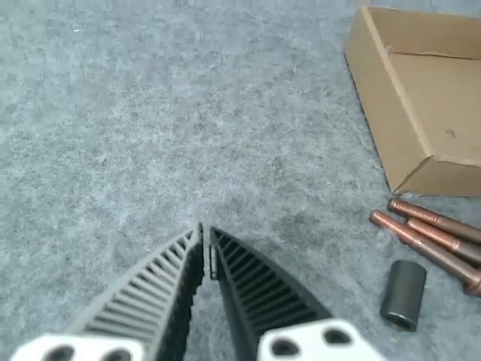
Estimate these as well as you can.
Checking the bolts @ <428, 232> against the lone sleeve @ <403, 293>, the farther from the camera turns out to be the bolts.
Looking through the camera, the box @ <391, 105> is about 22.6 centimeters away.
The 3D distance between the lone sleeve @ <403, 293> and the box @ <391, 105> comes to 12.0 centimeters.
